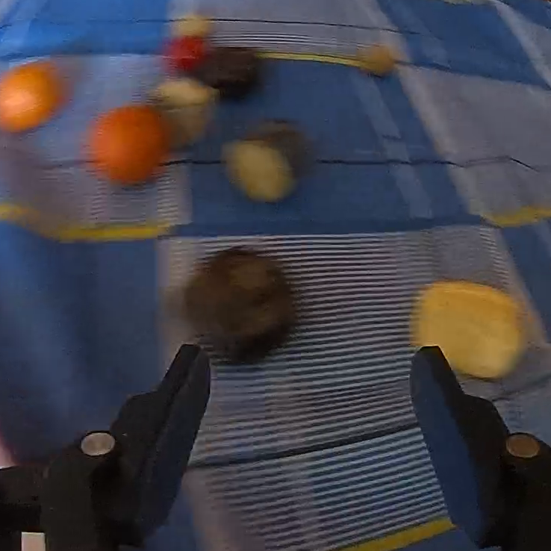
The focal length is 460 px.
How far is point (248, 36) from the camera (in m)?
0.32
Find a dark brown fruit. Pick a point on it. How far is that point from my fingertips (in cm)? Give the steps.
Where the fingertips would meet: pixel (308, 353), depth: about 13.1 cm
Dark brown fruit: pixel (240, 304), depth: about 16.6 cm
Ahead = object depth - fingertip depth = 16.6 - 13.1 = 3.5 cm
Right of the fingertips: about -2.5 cm
Down from the fingertips: about -0.9 cm
Straight-line distance = sqrt(ahead^2 + right^2 + down^2) = sqrt(3.5^2 + (-2.5)^2 + (-0.9)^2) = 4.4 cm
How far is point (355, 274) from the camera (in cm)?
21.3
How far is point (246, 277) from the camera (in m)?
0.17
